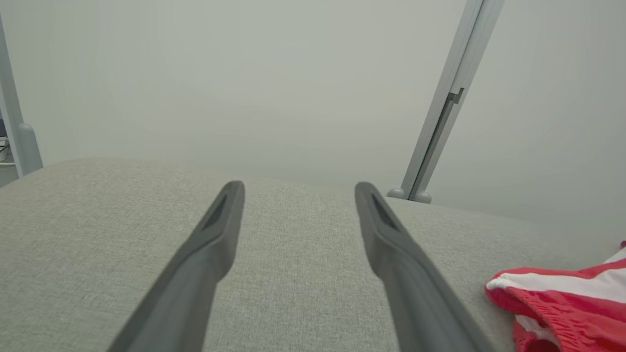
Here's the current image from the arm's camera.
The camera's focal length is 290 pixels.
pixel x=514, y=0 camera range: 54.1 cm.
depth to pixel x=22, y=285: 20.9 cm.
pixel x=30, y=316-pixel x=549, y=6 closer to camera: Pixel x=30, y=316.
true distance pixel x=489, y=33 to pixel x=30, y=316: 76.9 cm.
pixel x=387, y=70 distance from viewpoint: 60.9 cm.
